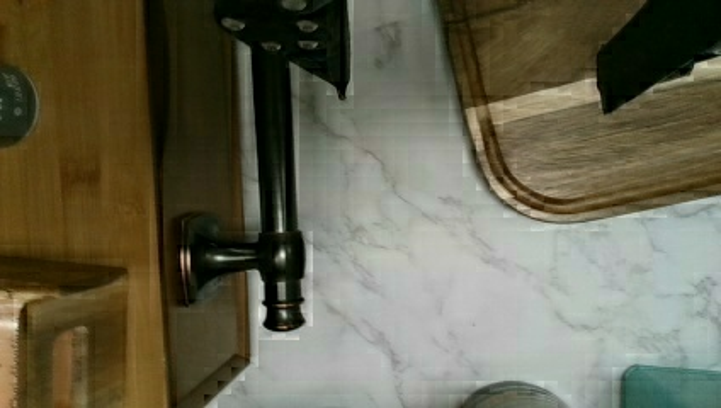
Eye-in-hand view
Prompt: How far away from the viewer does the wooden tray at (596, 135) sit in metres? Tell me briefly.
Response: It's 0.341m away.

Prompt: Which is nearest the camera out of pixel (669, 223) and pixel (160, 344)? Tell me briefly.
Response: Pixel (160, 344) is closer.

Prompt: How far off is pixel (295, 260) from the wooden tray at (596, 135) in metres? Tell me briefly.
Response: The distance is about 0.209m.

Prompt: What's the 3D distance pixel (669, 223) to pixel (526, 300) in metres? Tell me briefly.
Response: Estimated: 0.106m.

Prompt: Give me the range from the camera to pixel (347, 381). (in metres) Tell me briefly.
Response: I'd estimate 0.382m.

